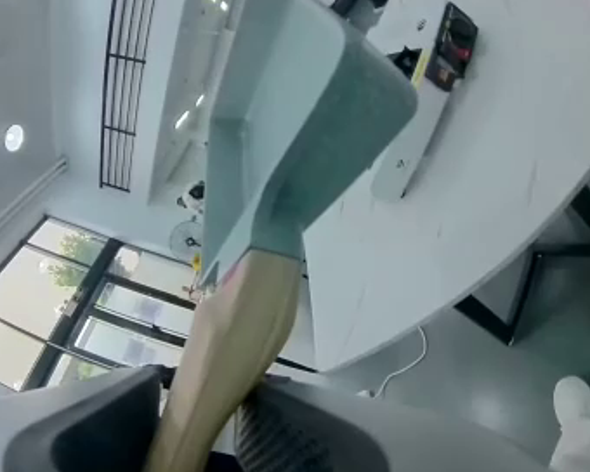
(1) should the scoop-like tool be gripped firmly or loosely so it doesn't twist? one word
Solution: Firmly
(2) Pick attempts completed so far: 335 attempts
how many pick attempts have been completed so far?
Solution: 335 pick attempts have been completed so far.
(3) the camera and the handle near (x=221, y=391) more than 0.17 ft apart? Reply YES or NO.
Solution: YES.
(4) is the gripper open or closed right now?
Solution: closed on a handle
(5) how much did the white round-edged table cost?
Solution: I can't tell the table's price from a photo.
